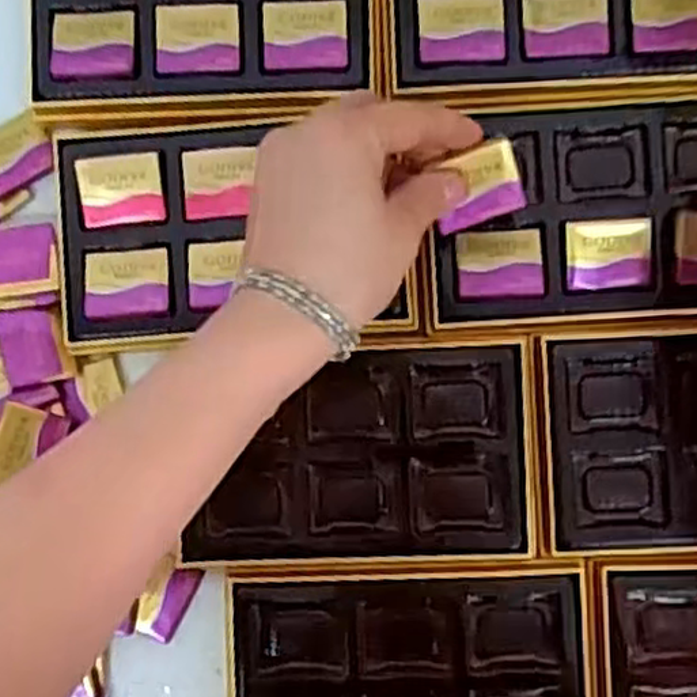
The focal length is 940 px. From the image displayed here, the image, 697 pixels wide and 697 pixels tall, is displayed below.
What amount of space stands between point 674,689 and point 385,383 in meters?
0.191

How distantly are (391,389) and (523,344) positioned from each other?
6.4cm

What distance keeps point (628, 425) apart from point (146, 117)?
267 millimetres

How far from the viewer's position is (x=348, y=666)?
428 mm

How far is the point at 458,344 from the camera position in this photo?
0.437 meters

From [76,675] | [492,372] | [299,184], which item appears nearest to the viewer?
[76,675]

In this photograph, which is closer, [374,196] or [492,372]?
[374,196]

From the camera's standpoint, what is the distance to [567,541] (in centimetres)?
42.7

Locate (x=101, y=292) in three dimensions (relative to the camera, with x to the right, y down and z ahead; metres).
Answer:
(-0.115, -0.026, 0.439)

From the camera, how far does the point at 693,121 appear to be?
1.446ft

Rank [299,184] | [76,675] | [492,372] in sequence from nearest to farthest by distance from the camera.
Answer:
[76,675] → [299,184] → [492,372]

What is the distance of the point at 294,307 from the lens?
1.073 feet

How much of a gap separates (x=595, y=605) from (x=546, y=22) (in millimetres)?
269

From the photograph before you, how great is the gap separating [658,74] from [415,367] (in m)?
0.176

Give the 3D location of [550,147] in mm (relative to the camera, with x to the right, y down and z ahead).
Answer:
(94, -93, 441)

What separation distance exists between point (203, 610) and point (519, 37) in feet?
1.030

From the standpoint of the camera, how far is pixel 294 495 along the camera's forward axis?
439 millimetres

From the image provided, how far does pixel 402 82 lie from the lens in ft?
1.457

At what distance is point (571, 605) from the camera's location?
0.426 metres

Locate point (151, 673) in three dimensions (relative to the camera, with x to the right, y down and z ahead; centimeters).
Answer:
(-9.9, 16.3, 46.5)

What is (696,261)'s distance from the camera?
1.369ft

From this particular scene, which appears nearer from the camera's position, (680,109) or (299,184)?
(299,184)

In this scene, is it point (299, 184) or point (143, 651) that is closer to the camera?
point (299, 184)
